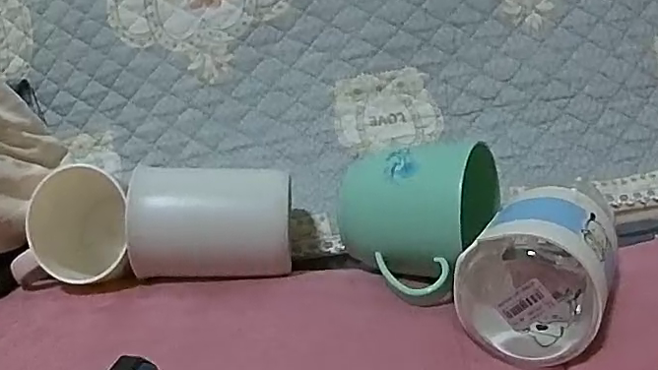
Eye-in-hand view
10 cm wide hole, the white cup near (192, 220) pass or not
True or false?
true
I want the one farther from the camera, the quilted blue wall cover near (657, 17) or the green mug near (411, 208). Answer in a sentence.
I think the quilted blue wall cover.
